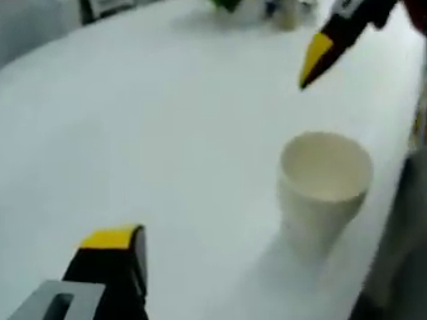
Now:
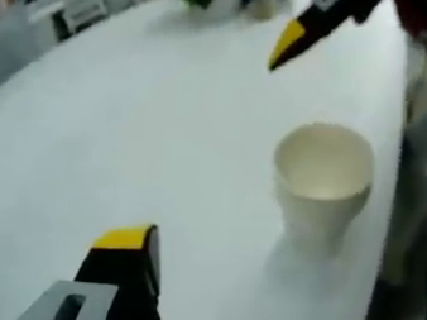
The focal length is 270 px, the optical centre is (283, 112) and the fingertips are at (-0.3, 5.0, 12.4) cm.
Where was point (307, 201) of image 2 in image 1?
[304, 200]
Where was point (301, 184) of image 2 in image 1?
[301, 185]
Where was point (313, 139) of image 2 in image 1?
[318, 144]
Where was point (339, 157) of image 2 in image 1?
[339, 161]
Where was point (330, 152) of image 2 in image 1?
[331, 156]
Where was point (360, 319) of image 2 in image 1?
out of view
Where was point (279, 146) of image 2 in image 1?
[285, 149]
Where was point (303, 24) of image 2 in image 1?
[329, 36]
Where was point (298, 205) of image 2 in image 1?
[296, 204]
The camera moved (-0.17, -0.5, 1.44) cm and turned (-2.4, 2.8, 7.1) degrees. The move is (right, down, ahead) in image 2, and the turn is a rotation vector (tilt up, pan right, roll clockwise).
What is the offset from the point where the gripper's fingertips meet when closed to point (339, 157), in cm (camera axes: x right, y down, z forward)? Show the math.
Match in image 1: (339, 161)
Lens distortion: too large to triangulate
Estimated depth ≈ 20.7 cm
Right of the camera ≈ 4.3 cm
Down from the camera ≈ 3.6 cm
Offset = (right, down, depth) - fingertips = (4.3, 3.6, 20.7) - (-0.3, 5.0, 12.4) = (4.6, -1.4, 8.3) cm
Is that point where the fingertips would close? no
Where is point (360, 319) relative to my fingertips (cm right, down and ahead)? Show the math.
Match in image 1: out of view, so can't triangulate
Estimated depth ≈ 17.5 cm
Right of the camera ≈ 6.6 cm
Down from the camera ≈ 17.9 cm
Offset = (right, down, depth) - fingertips = (6.6, 17.9, 17.5) - (-0.3, 5.0, 12.4) = (6.9, 12.9, 5.1) cm
Is that point where the fingertips would close? no
